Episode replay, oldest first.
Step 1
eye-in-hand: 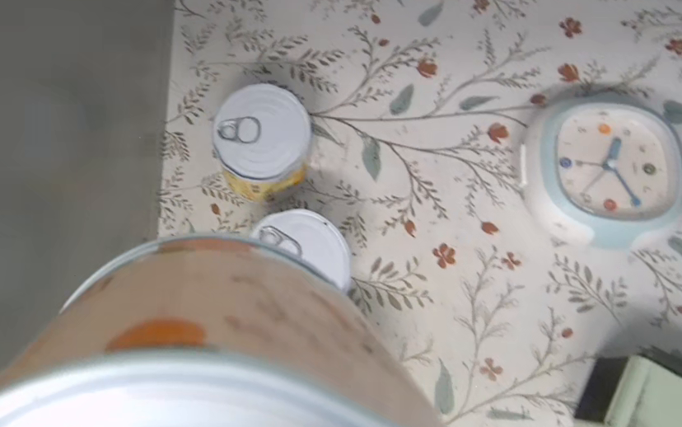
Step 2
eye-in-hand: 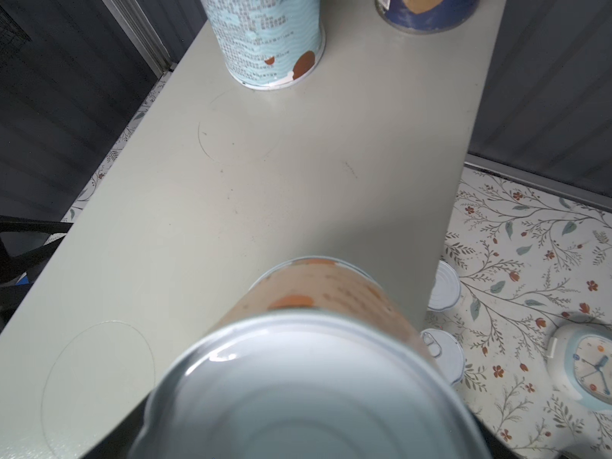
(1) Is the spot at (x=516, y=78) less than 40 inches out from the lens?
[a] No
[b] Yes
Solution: [b]
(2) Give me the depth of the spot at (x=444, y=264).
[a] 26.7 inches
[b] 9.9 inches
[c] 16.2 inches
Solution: [c]
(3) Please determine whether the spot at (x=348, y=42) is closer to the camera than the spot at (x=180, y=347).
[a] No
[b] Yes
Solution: [a]
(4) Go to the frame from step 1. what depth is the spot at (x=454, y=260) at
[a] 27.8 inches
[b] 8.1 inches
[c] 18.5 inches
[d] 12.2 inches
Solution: [c]
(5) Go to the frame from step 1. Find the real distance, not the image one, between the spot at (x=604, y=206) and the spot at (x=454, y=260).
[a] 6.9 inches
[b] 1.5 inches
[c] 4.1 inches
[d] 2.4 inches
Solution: [c]
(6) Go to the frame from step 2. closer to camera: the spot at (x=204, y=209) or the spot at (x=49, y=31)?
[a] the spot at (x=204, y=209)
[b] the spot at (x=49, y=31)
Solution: [a]
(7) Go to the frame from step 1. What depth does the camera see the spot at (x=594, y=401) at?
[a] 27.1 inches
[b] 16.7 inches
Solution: [b]
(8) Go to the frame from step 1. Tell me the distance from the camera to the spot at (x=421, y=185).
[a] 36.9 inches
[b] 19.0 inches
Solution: [b]
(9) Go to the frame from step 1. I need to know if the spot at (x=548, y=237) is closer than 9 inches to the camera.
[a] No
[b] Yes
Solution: [a]
